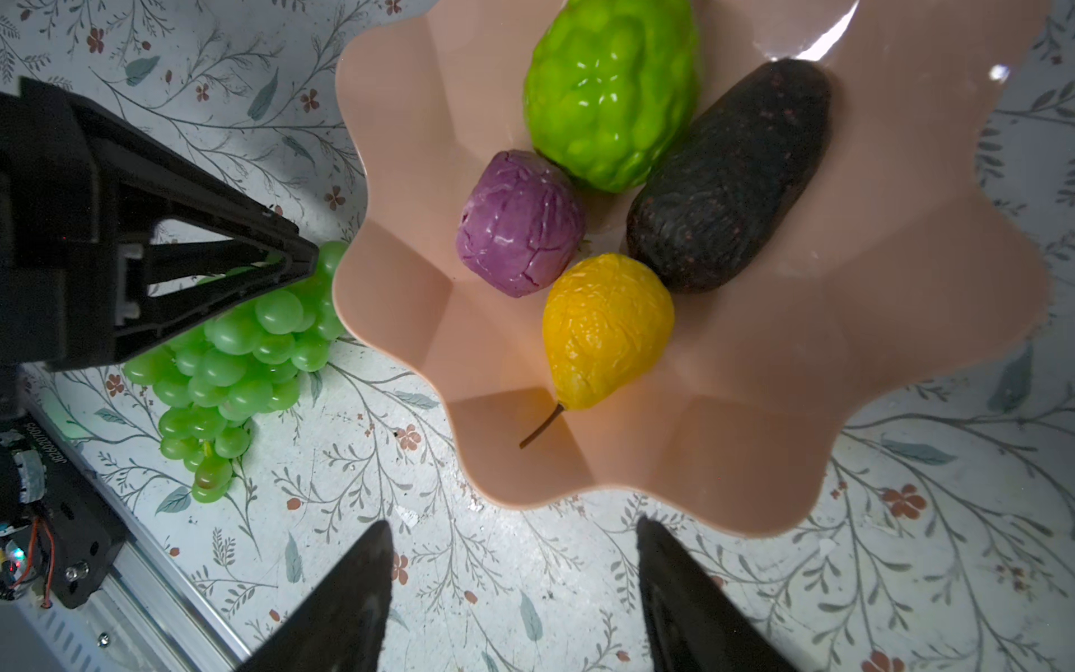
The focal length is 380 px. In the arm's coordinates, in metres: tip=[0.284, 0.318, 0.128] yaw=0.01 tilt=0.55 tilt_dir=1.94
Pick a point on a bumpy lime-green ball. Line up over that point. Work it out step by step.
Bumpy lime-green ball: at (610, 99)
Where the gripper would land: (545, 469)
Gap right in the picture ≈ 0.026 m
Gap up in the picture ≈ 0.126 m
Picture right, in the arm's axes = (cos(yaw), sin(yaw)) = (cos(0.01), sin(0.01)) = (1.000, 0.010)
Picture up, in the arm's axes = (-sin(yaw), cos(yaw)) = (-0.010, 1.000)
Move = gap right * picture right + gap up * picture up = 0.026 * (1.000, 0.010) + 0.126 * (-0.010, 1.000) = (0.025, 0.126) m
New position = tip + move = (0.284, 0.318) + (0.025, 0.126) = (0.309, 0.444) m
Distance to move = sqrt(0.025^2 + 0.126^2) = 0.128 m
Lined up already (within 0.02 m)? 0.128 >= 0.02, so no
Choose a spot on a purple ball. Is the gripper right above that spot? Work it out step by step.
Purple ball: at (524, 218)
Where the gripper would land: (545, 469)
Gap right in the picture ≈ -0.006 m
Gap up in the picture ≈ 0.091 m
Picture right, in the arm's axes = (cos(yaw), sin(yaw)) = (cos(0.01), sin(0.01)) = (1.000, 0.010)
Picture up, in the arm's axes = (-sin(yaw), cos(yaw)) = (-0.010, 1.000)
Move = gap right * picture right + gap up * picture up = -0.006 * (1.000, 0.010) + 0.091 * (-0.010, 1.000) = (-0.007, 0.091) m
New position = tip + move = (0.284, 0.318) + (-0.007, 0.091) = (0.277, 0.409) m
Distance to move = sqrt((-0.007)^2 + 0.091^2) = 0.091 m
Lined up (within 0.02 m)? 0.091 >= 0.02, so no
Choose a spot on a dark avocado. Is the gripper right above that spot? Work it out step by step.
Dark avocado: at (714, 201)
Where the gripper would land: (545, 469)
Gap right in the picture ≈ 0.063 m
Gap up in the picture ≈ 0.094 m
Picture right, in the arm's axes = (cos(yaw), sin(yaw)) = (cos(0.01), sin(0.01)) = (1.000, 0.010)
Picture up, in the arm's axes = (-sin(yaw), cos(yaw)) = (-0.010, 1.000)
Move = gap right * picture right + gap up * picture up = 0.063 * (1.000, 0.010) + 0.094 * (-0.010, 1.000) = (0.062, 0.095) m
New position = tip + move = (0.284, 0.318) + (0.062, 0.095) = (0.346, 0.413) m
Distance to move = sqrt(0.062^2 + 0.095^2) = 0.113 m
Lined up (within 0.02 m)? 0.113 >= 0.02, so no
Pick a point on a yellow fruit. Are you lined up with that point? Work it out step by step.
Yellow fruit: at (610, 313)
Where the gripper would land: (545, 469)
Gap right in the picture ≈ 0.026 m
Gap up in the picture ≈ 0.057 m
Picture right, in the arm's axes = (cos(yaw), sin(yaw)) = (cos(0.01), sin(0.01)) = (1.000, 0.010)
Picture up, in the arm's axes = (-sin(yaw), cos(yaw)) = (-0.010, 1.000)
Move = gap right * picture right + gap up * picture up = 0.026 * (1.000, 0.010) + 0.057 * (-0.010, 1.000) = (0.025, 0.057) m
New position = tip + move = (0.284, 0.318) + (0.025, 0.057) = (0.309, 0.375) m
Distance to move = sqrt(0.025^2 + 0.057^2) = 0.062 m
Lined up (within 0.02 m)? 0.062 >= 0.02, so no
